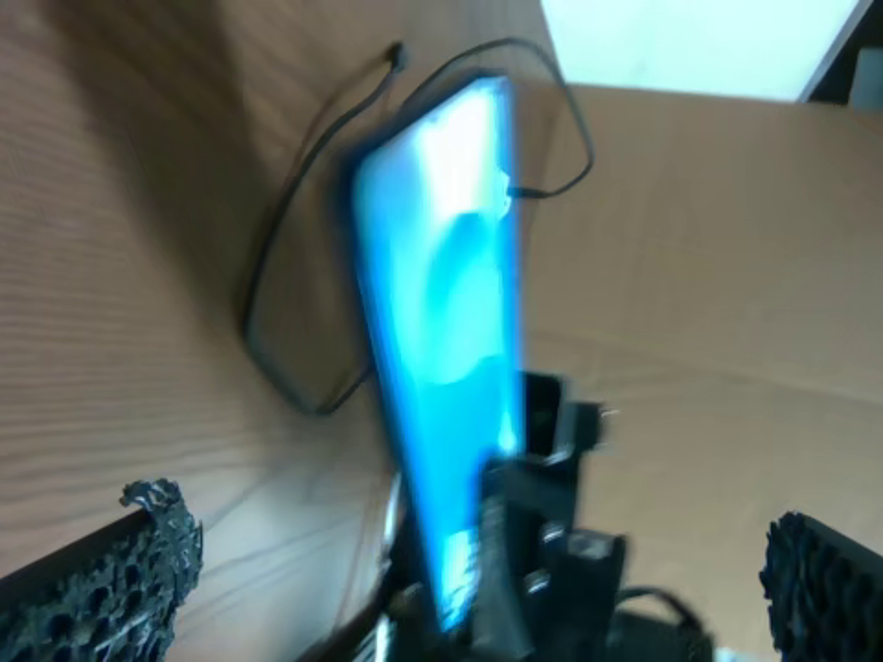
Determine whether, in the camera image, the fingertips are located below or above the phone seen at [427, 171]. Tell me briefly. The fingertips appear below the phone seen at [427, 171] in the camera image.
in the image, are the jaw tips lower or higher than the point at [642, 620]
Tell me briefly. The jaw tips are higher in the image.
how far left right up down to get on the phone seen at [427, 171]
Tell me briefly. Move 1 cm left and 5 cm up.
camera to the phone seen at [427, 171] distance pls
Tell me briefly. I'd say 12 cm.
